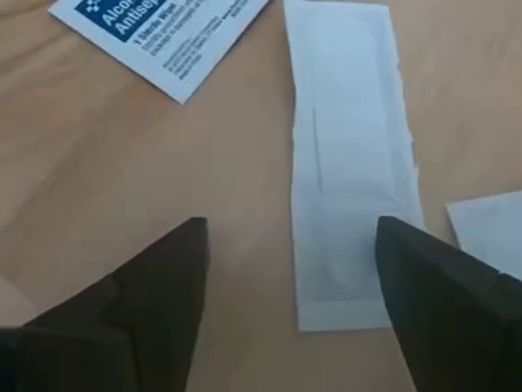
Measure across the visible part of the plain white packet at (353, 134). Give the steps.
Real size: about 9.1 cm
Opposite edges: (349, 3), (361, 328)
Apparent size = sqrt((361 - 349)^2 + (328 - 3)^2) = 325 px
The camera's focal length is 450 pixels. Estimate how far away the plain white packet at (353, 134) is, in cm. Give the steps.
Distance = focal length * real size / apparent size = 450 * 9.1 / 325 = 12.6 cm
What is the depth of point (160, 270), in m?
0.074
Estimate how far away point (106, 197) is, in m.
0.113
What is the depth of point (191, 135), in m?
0.119
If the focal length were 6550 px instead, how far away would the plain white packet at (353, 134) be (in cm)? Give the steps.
Distance = focal length * real size / apparent size = 6550 * 9.1 / 325 = 183.4 cm
